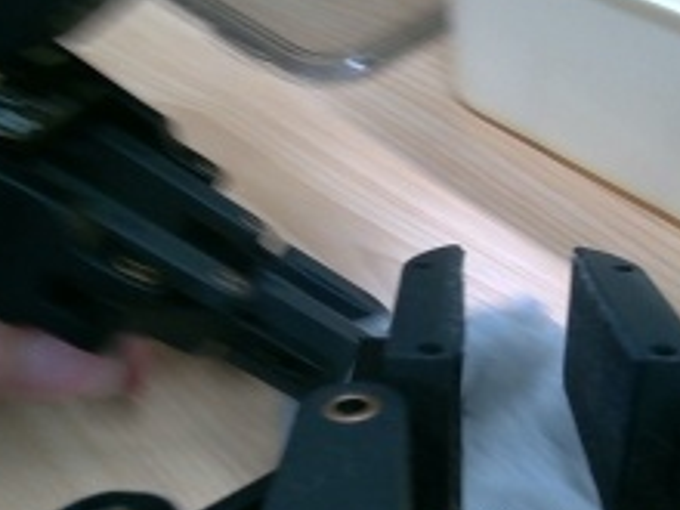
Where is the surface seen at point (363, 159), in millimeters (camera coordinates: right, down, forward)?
(10, -37, 263)

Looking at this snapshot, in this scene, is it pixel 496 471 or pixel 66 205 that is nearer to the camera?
pixel 66 205

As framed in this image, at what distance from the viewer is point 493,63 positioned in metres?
0.248

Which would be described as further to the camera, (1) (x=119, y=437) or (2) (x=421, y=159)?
(2) (x=421, y=159)

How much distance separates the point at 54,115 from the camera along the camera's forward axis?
159mm

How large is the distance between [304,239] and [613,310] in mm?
162

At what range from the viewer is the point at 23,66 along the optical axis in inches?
6.47

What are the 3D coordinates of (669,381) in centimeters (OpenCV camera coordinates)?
(3.7, 1.4, 7.1)

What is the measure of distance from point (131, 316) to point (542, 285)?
12.5 centimetres

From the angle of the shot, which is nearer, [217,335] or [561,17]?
[217,335]

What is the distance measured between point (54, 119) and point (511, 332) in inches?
5.05

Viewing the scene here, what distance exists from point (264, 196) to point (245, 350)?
102 mm

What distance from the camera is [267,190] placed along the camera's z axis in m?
0.256

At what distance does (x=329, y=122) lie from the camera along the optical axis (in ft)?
0.922

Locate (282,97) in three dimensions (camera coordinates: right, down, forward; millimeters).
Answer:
(-22, -67, 296)

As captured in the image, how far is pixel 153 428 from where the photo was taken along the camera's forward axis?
194mm

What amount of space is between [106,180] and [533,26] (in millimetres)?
143

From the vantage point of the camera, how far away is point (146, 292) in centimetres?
14.6

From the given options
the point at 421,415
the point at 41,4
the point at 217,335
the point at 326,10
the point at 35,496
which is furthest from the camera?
the point at 326,10

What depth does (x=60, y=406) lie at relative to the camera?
202mm

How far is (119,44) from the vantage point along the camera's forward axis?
33.1 centimetres

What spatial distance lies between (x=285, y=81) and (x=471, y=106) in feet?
0.271

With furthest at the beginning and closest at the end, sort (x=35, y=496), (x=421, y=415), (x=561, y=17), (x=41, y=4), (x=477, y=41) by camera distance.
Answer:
(x=477, y=41)
(x=561, y=17)
(x=35, y=496)
(x=41, y=4)
(x=421, y=415)
